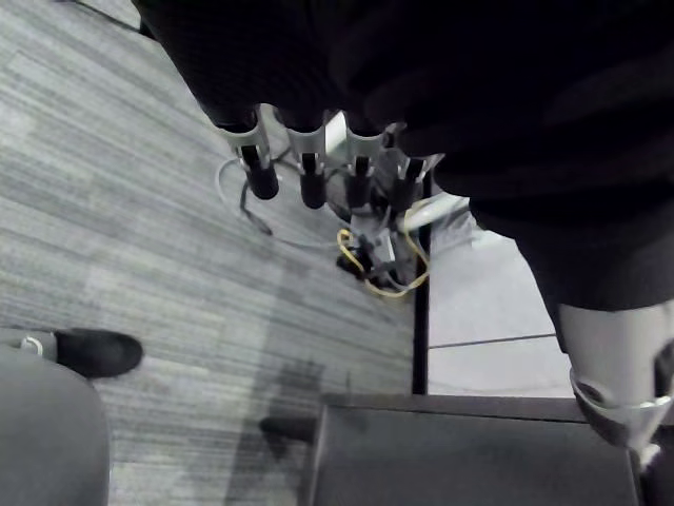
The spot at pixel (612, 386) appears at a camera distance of 8 centimetres.
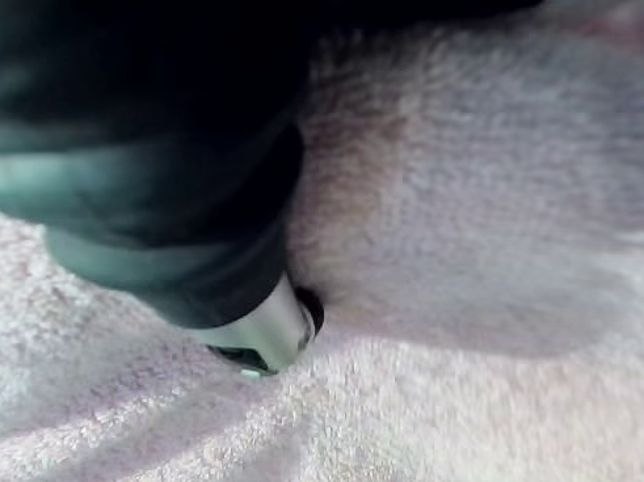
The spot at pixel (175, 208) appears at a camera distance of 7 centimetres.
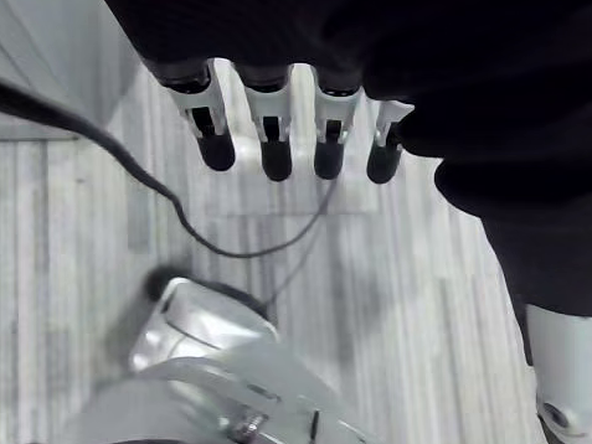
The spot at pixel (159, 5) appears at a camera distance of 8 centimetres.
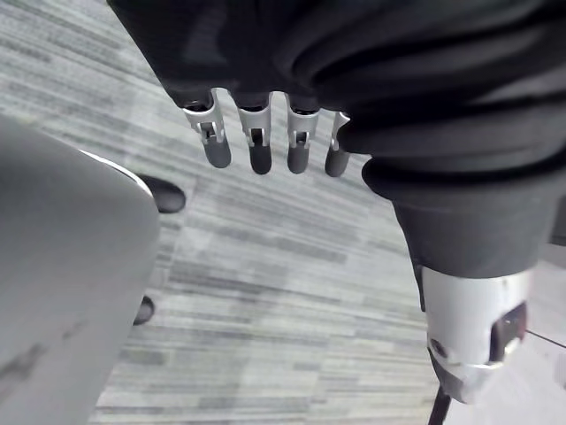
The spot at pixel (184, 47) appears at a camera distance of 8 centimetres.
